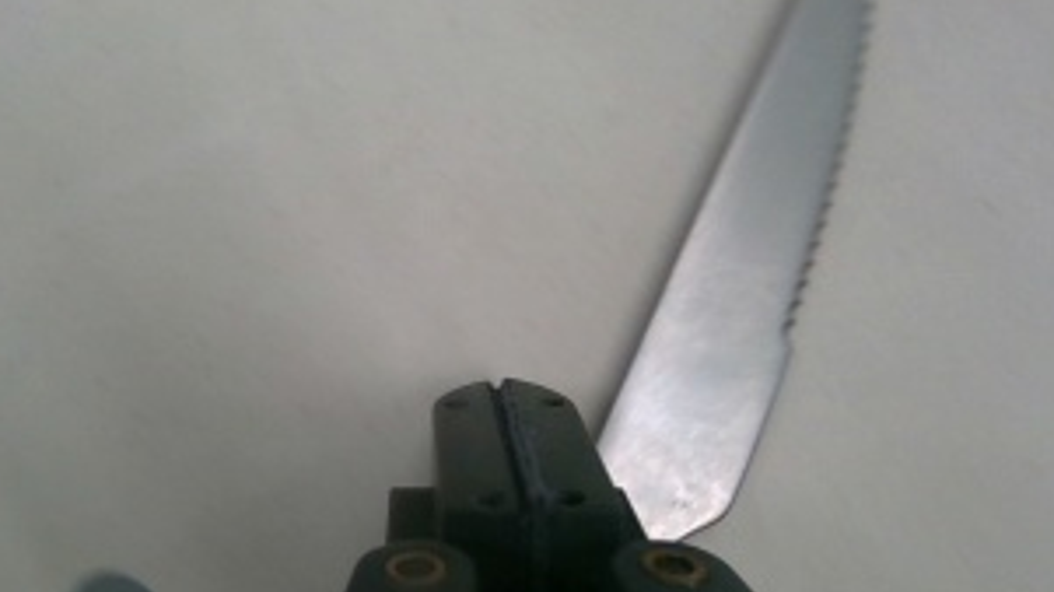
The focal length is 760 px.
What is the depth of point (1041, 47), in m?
0.11
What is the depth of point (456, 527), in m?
0.08
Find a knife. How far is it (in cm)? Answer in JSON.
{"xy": [740, 317], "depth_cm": 11.0}
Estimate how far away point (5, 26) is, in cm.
12.1
